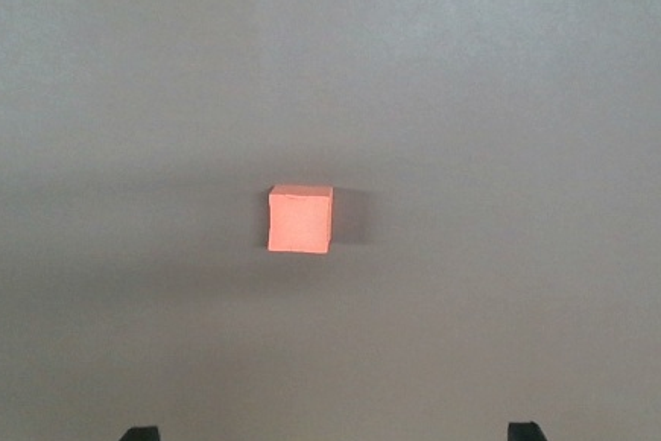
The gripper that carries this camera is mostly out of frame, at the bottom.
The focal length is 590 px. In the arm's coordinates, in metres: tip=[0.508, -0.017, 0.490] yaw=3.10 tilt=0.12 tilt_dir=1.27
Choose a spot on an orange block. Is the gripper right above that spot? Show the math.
Orange block: pixel (301, 219)
Spot straight below the gripper: (373, 170)
Error right in the picture ≈ -0.072 m
Error up in the picture ≈ -0.042 m
Picture right, in the arm's axes = (cos(yaw), sin(yaw)) = (cos(3.10), sin(3.10)) = (-0.999, 0.042)
Picture up, in the arm's axes = (-sin(yaw), cos(yaw)) = (-0.042, -0.999)
Move = error right · picture right + error up · picture up = -0.072 · (-0.999, 0.042) + (-0.042) · (-0.042, -0.999) = (0.074, 0.039) m
New position = tip + move = (0.508, -0.017) + (0.074, 0.039) = (0.582, 0.022) m
Distance to move = √(0.074² + 0.039²) = 0.084 m
Lined up (within 0.02 m)? 0.084 ≥ 0.02, so no
